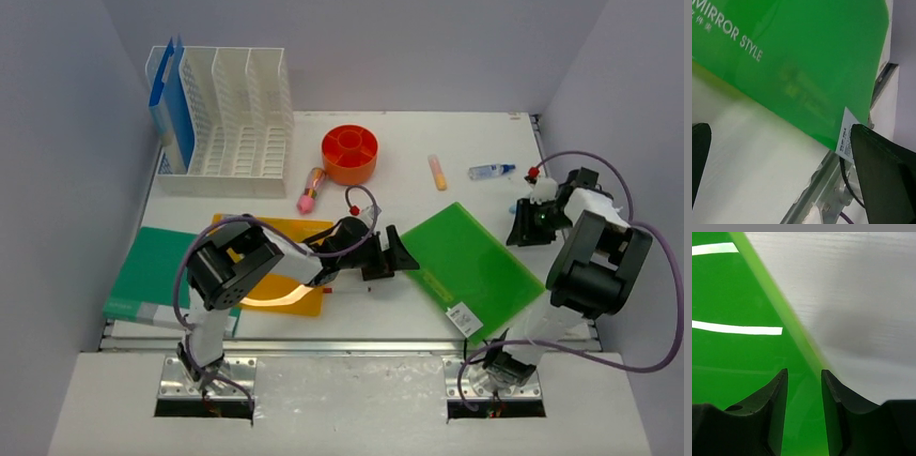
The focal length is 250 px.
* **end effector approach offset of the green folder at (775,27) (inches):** 2.4
